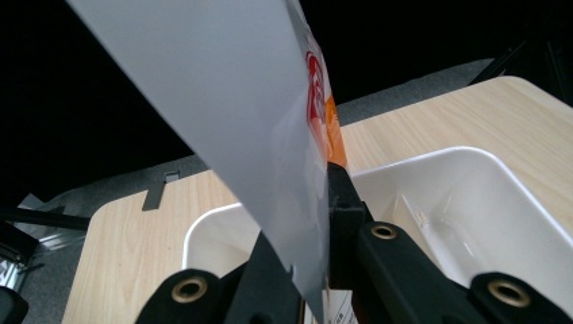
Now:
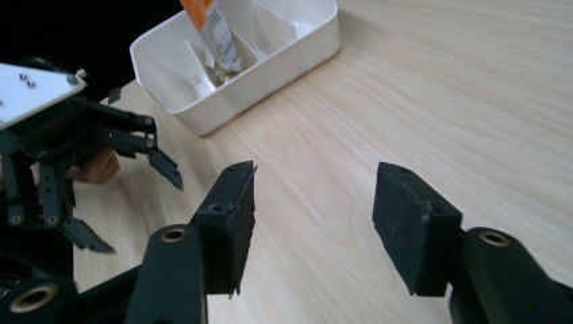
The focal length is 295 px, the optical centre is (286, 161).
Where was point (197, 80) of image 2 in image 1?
hidden
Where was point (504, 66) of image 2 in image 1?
out of view
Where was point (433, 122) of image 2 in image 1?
out of view
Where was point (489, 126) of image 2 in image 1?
out of view
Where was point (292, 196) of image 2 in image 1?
out of view
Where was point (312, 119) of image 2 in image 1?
out of view
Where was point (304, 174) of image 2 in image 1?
out of view
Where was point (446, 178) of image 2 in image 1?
out of view
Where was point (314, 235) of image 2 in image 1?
out of view
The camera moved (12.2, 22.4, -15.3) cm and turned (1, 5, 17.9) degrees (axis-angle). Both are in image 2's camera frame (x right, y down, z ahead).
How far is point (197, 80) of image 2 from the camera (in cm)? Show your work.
Same point in image 1: hidden, so can't triangulate
Estimated depth ≈ 43.4 cm
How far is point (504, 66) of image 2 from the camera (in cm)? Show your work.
Same point in image 1: out of view, so can't triangulate
Estimated depth ≈ 26.5 cm
